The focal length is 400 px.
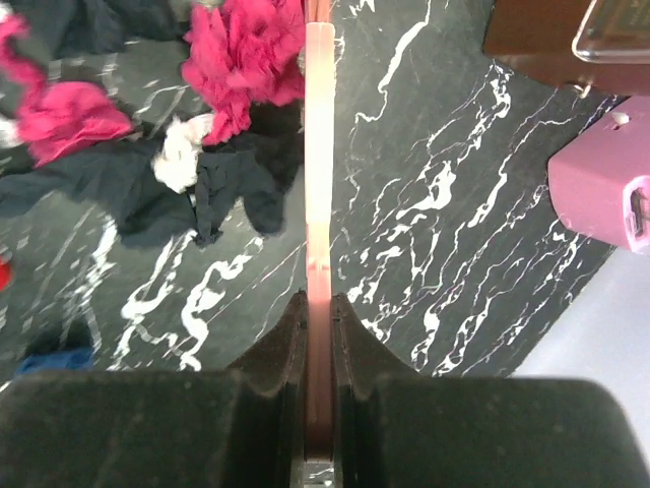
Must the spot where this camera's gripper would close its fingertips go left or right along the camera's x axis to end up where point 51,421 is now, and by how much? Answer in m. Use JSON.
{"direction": "left", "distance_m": 0.020}

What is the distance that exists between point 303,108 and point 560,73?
0.565 ft

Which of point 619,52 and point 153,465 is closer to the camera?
point 153,465

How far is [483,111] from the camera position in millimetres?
295

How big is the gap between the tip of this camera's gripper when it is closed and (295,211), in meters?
0.145

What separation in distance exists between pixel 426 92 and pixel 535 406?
0.896 ft

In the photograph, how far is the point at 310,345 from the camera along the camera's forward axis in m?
0.099

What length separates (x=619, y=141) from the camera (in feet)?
1.026

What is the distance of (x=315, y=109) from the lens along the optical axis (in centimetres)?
12.8

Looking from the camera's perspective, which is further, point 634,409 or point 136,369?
point 634,409

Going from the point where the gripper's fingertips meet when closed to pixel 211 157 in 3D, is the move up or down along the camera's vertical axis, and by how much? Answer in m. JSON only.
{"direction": "up", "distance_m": 0.070}

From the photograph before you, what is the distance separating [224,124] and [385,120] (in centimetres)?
11.2

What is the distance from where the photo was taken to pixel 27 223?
0.232 metres

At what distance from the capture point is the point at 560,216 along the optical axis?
37.1 cm

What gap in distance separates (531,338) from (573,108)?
26.6 cm

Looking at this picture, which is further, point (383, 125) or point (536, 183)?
point (536, 183)

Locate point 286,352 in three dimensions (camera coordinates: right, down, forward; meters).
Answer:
(-0.009, 0.023, 0.089)

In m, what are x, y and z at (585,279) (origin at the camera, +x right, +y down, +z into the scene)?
(0.293, 0.035, 0.444)

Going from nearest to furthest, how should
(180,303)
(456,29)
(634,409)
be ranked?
(456,29) < (180,303) < (634,409)

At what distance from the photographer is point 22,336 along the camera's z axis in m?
0.265

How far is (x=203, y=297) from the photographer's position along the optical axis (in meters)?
0.295

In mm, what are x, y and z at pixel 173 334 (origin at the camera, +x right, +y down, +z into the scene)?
(-116, 66, 303)

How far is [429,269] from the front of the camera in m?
0.357

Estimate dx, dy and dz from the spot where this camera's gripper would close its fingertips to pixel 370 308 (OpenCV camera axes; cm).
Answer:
(4.1, 3.4, 20.7)

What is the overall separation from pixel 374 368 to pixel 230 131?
18.0 centimetres

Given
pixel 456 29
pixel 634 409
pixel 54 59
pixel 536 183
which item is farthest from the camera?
pixel 634 409

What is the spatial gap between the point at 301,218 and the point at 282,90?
0.107 m
